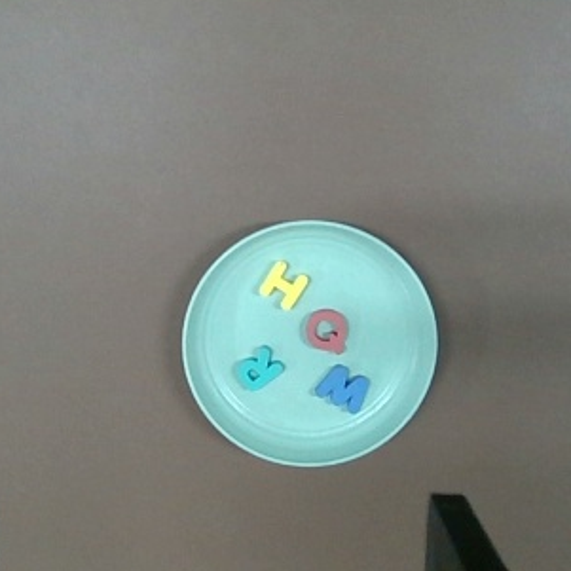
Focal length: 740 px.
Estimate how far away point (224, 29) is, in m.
0.563
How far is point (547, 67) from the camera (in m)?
0.569
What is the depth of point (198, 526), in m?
0.627
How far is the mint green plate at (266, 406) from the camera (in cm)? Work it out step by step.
True span ~ 19.9 cm
Opposite edges: (183, 343), (437, 343)
Span in the image = 437 - 183 = 254 px
Distance = focal length * true span / span in the image = 740 * 19.9 / 254 = 58.0 cm
